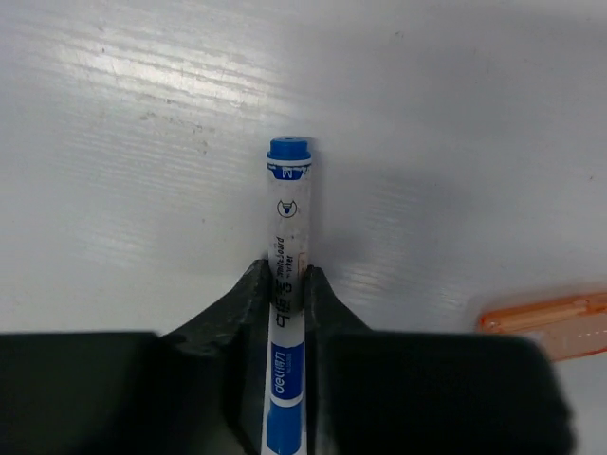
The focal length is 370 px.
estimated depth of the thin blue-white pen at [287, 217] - 5.0 in
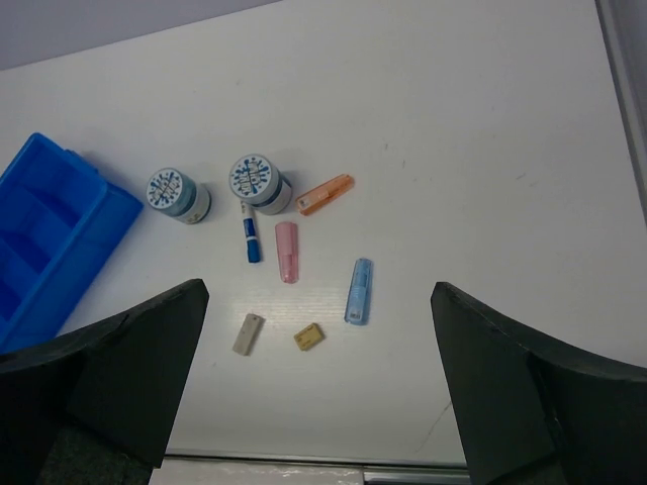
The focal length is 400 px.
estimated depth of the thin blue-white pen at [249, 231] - 22.1 in
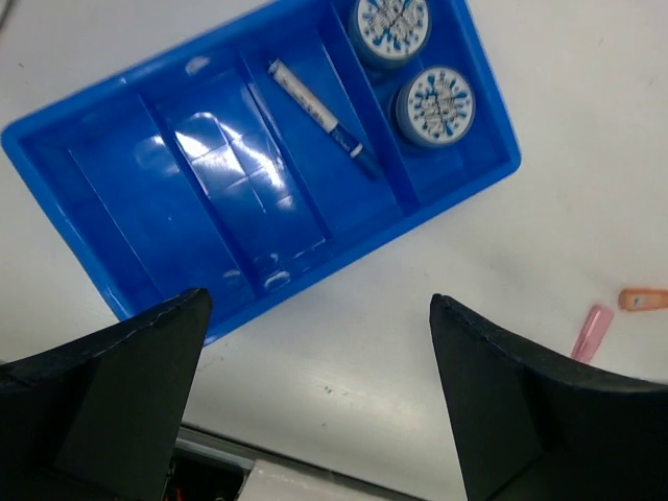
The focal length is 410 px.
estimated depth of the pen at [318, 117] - 14.6 in
